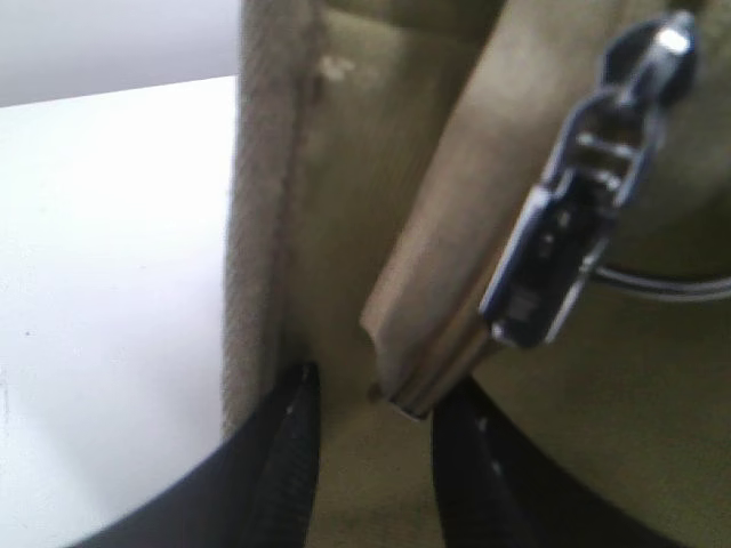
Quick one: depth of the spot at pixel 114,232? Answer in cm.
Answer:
24.7 cm
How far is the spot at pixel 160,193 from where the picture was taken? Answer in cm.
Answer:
27.9 cm
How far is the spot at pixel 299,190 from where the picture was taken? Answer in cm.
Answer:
9.8 cm
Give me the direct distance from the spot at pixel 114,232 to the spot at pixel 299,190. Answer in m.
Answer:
0.178 m
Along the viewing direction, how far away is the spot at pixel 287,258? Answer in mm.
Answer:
104 mm
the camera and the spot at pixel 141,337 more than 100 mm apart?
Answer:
yep
